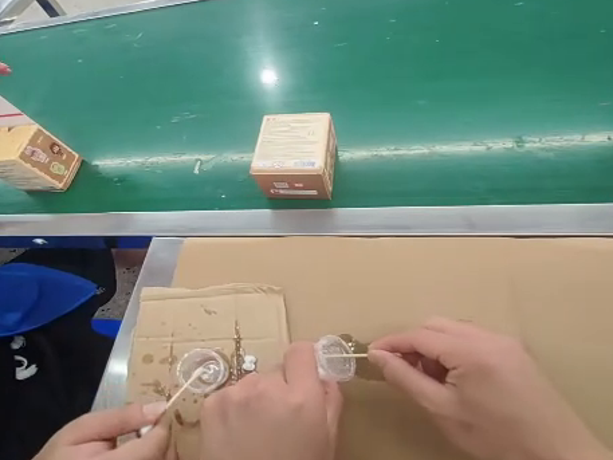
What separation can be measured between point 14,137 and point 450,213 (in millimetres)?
502

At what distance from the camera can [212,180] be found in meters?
0.503

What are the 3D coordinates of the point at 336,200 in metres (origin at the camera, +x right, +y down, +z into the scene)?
(0.031, -0.045, 0.472)

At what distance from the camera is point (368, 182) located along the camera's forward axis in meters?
0.475

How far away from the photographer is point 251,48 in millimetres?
597

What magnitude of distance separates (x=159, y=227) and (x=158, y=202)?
0.151 feet

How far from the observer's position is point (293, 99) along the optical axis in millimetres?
536

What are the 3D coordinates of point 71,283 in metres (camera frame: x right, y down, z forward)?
(-0.394, 0.119, 0.701)

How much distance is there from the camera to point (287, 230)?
44.8cm

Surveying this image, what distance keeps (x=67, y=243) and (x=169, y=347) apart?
405 mm

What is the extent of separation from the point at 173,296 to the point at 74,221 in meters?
0.216

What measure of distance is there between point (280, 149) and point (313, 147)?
0.108ft

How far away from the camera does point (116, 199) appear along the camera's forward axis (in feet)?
1.722

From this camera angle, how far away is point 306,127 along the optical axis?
17.06 inches

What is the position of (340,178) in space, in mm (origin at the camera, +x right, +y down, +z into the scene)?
(38, -79, 486)

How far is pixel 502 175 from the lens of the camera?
0.464 metres

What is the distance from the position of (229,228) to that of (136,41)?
1.747 ft

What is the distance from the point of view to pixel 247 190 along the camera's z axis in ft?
1.601
